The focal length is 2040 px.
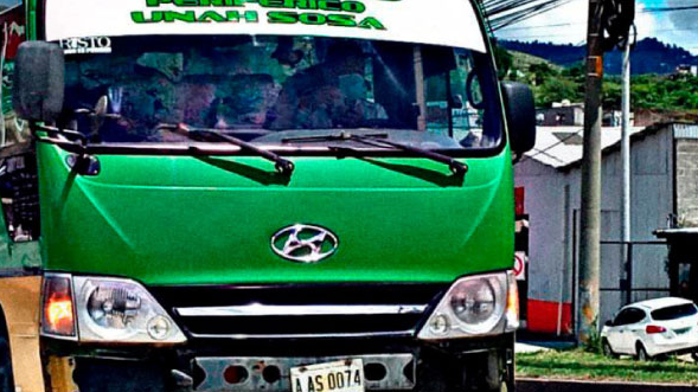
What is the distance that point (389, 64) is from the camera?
10899 millimetres

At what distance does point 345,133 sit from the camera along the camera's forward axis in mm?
10556

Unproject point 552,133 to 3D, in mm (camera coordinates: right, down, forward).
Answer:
(6114, -1888, 61596)

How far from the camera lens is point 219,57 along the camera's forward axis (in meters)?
10.5

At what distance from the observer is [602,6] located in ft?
99.0

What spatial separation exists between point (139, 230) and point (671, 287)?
128ft

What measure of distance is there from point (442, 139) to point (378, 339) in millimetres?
1138

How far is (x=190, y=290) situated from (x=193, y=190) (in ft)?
1.64

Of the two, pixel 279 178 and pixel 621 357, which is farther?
pixel 621 357

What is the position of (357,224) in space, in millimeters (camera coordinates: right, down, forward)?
(42, 144, 10349)

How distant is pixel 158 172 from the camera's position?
10145 millimetres

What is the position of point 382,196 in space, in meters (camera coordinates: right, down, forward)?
(0.17, 0.00, 10.44)

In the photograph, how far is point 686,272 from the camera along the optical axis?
4807 centimetres

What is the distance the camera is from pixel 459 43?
11.1 metres

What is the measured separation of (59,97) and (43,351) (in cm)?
127

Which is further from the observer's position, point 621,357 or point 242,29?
point 621,357

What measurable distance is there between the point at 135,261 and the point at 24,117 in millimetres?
907

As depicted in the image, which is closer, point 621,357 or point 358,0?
point 358,0

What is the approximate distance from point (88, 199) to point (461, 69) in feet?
7.39

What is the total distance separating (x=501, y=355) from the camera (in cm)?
1081

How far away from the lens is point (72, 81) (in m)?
10.3
